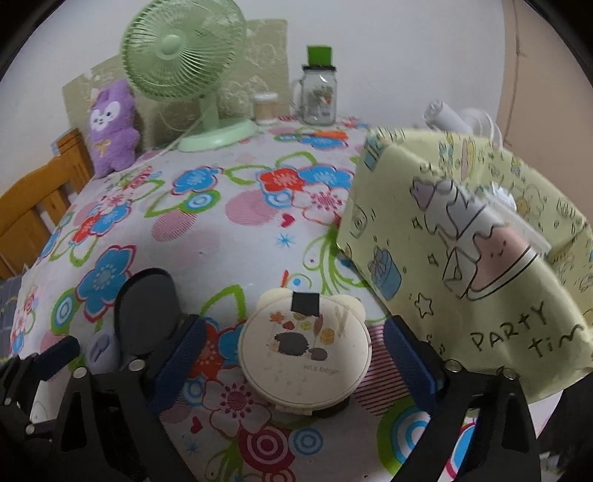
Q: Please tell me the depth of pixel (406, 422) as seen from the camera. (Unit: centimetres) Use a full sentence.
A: The z-distance from the camera to pixel (406, 422) is 9.0 centimetres.
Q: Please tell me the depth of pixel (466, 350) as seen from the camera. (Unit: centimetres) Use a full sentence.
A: The z-distance from the camera to pixel (466, 350) is 7.4 centimetres.
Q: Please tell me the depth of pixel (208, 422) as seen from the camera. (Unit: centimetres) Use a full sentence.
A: The z-distance from the camera to pixel (208, 422) is 9.5 centimetres.
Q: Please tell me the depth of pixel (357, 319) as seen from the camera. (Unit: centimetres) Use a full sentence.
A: The z-distance from the camera to pixel (357, 319) is 12.8 centimetres.
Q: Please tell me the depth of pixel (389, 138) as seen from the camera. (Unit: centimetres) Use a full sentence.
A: The z-distance from the camera to pixel (389, 138) is 10.4 centimetres.
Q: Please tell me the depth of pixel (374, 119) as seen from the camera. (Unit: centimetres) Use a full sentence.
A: The z-distance from the camera to pixel (374, 119) is 59.1 centimetres.
